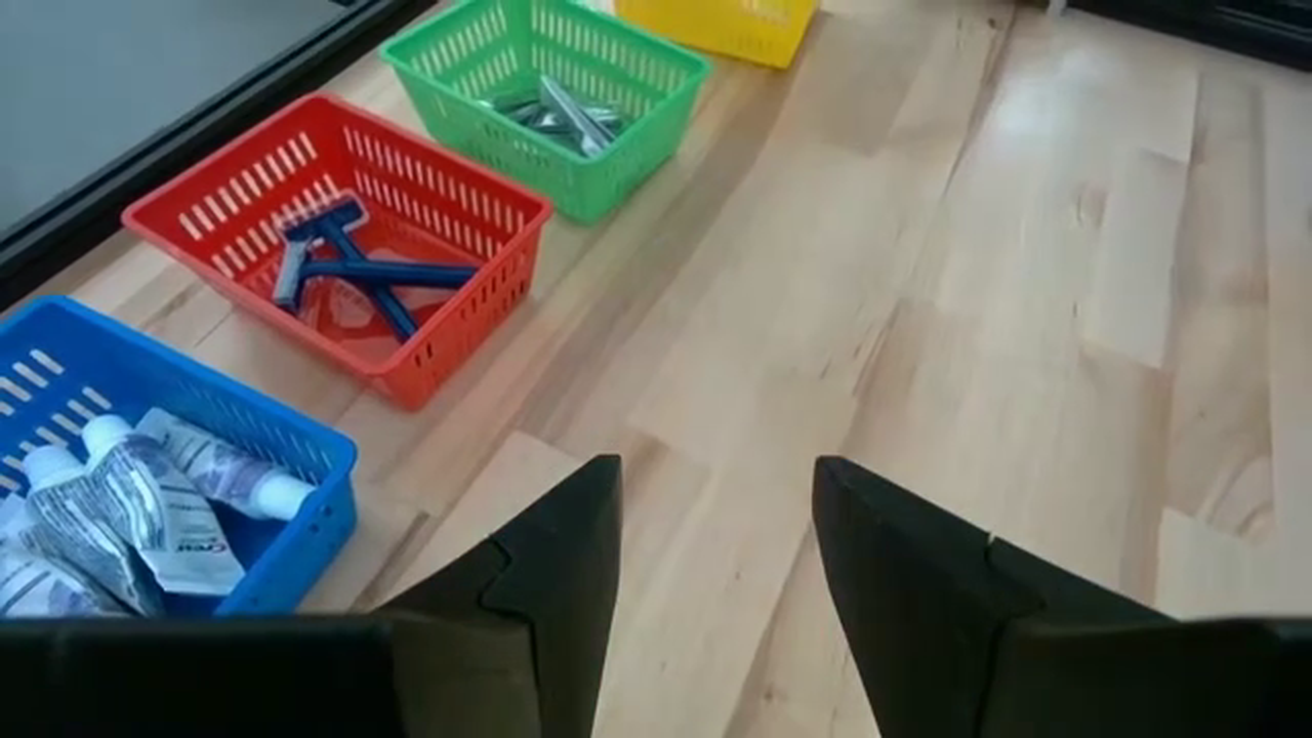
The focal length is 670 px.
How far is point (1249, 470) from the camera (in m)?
0.306
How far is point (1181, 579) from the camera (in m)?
0.276
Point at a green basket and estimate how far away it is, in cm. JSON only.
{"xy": [476, 54], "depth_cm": 40.4}
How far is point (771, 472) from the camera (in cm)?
29.4
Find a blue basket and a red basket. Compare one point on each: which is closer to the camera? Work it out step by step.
Blue basket: at (85, 367), depth ~ 27.3 cm
Red basket: at (454, 216), depth ~ 33.5 cm
Compare the depths: 27.3 < 33.5
Answer: blue basket
